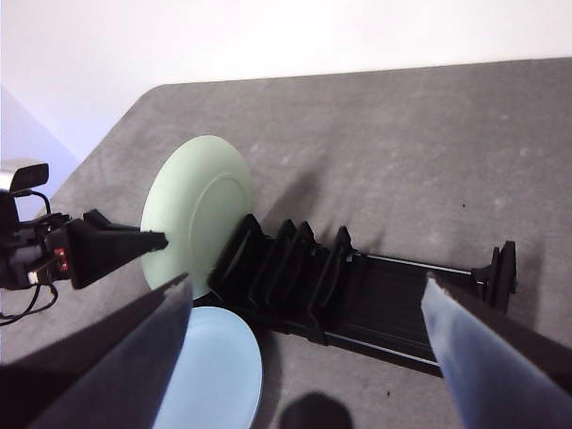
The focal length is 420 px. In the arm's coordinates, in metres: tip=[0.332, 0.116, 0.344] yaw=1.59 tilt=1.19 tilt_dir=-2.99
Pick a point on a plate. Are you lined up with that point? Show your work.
Plate: pixel (198, 203)
Where the gripper would land, going straight down: below the image
Offset right in the image ≈ -0.169 m
Offset up in the image ≈ 0.238 m
Image right, in the arm's axes = (cos(yaw), sin(yaw)) = (cos(1.59), sin(1.59)) = (-0.019, 1.000)
Image up, in the arm's axes = (-sin(yaw), cos(yaw)) = (-1.000, -0.019)
Move = offset right × image right + offset up × image up = -0.169 × (-0.019, 1.000) + 0.238 × (-1.000, -0.019) = (-0.235, -0.174) m
Target = tip + move = (0.332, 0.116) + (-0.235, -0.174) = (0.097, -0.058) m
Distance to move = √((-0.235)² + (-0.174)²) = 0.292 m
Lined up (within 0.02 m)? 0.292 ≥ 0.02, so no
